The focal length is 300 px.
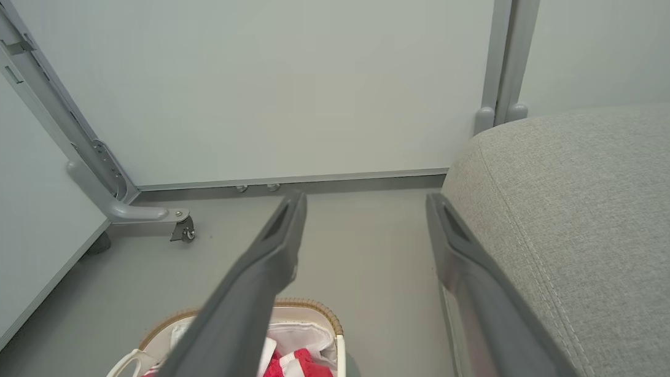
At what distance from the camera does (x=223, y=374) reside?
0.058 meters

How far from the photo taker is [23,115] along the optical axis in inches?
23.81

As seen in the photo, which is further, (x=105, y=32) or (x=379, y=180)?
(x=379, y=180)

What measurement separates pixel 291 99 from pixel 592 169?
55.8 cm

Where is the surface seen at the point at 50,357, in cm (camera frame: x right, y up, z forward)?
(-57.0, -33.8, 62.0)

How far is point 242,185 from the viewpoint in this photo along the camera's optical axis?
857 mm

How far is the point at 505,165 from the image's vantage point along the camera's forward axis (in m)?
0.326

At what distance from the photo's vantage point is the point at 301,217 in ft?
0.331

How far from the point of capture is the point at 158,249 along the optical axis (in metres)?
0.803

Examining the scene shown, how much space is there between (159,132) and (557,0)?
0.901 m

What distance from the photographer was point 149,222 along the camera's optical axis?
0.784 metres

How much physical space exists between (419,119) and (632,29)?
42.7 cm

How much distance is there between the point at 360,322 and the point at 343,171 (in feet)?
1.204

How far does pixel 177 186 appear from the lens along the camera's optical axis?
0.888 meters

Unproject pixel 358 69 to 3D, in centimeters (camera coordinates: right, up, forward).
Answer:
(4.9, 24.6, 60.9)

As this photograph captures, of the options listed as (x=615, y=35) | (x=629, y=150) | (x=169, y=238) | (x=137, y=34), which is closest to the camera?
(x=629, y=150)

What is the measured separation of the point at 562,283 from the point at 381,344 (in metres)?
0.379

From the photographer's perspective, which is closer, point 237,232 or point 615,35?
point 615,35

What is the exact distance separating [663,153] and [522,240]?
0.170 meters

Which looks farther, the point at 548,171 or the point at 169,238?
the point at 169,238

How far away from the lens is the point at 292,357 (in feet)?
1.414

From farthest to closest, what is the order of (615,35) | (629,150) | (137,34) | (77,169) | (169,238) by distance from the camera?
1. (169,238)
2. (77,169)
3. (137,34)
4. (615,35)
5. (629,150)

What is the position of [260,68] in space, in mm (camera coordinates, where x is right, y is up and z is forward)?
(-156, 253, 633)
